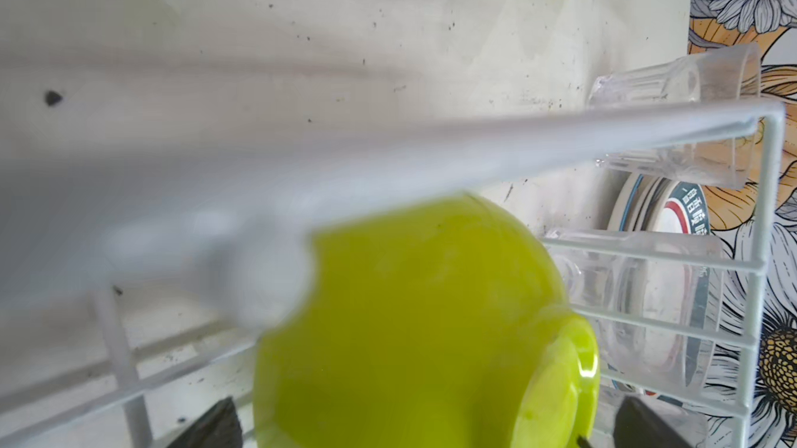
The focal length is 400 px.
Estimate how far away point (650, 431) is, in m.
0.086
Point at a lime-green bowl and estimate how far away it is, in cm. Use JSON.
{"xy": [426, 397], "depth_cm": 8.8}
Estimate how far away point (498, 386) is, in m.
0.089
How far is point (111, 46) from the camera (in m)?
0.100
